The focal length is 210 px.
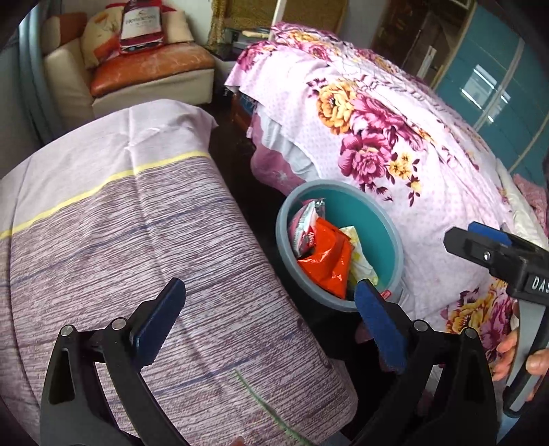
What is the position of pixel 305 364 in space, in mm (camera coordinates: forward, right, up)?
(161, 34, -131)

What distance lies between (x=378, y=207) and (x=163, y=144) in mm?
390

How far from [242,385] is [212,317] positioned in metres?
0.07

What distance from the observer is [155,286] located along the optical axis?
17.1 centimetres

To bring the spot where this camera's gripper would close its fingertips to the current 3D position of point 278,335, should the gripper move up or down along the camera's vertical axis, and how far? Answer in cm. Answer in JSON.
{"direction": "down", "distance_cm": 6.7}

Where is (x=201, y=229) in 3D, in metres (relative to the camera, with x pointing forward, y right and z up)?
(0.213, -0.070, -0.007)

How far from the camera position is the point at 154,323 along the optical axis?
73 millimetres

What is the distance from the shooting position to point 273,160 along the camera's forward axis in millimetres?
616

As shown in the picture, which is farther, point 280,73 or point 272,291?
point 280,73

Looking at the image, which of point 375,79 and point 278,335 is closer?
point 278,335

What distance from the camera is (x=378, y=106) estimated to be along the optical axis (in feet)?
1.17

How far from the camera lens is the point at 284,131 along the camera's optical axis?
48.1 cm

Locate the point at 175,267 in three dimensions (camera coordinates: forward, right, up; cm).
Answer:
(18.6, -8.9, -4.3)

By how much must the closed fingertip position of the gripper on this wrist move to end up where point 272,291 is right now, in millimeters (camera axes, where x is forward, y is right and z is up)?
(64, 4, -30)

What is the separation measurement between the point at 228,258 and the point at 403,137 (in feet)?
1.20

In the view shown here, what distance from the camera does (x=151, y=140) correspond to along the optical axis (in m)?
0.26

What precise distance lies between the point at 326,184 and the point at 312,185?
0.105 ft

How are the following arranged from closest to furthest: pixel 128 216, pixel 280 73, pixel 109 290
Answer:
pixel 109 290, pixel 128 216, pixel 280 73

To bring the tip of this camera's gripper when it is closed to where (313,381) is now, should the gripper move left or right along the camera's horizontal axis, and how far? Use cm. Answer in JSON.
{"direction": "right", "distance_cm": 4.2}

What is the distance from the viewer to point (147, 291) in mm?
167

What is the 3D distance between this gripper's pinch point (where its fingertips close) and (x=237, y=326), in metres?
0.07

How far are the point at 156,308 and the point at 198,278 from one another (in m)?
0.11

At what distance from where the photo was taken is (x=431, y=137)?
0.31 meters

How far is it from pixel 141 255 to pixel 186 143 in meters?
0.17

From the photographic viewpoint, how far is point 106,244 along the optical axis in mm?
178

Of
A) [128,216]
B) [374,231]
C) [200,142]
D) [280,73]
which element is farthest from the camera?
[280,73]

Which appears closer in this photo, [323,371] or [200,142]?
[323,371]
